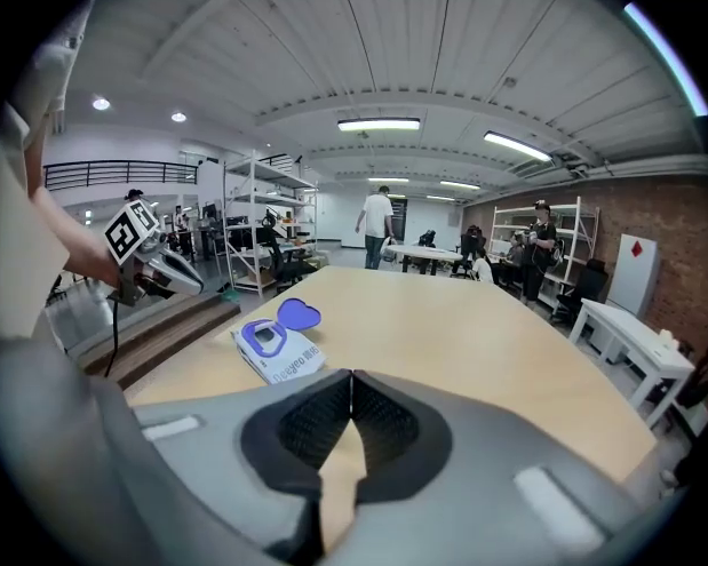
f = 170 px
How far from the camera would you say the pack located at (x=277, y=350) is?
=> 0.28 metres
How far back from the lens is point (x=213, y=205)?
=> 5.00 metres
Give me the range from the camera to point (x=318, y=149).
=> 3.69 metres
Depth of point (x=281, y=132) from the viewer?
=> 2.67 metres
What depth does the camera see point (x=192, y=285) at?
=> 0.23 metres
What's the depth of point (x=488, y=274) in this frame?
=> 2.64 metres
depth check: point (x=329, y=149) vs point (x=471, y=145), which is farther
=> point (x=329, y=149)
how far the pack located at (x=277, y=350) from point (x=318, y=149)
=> 4.97 metres
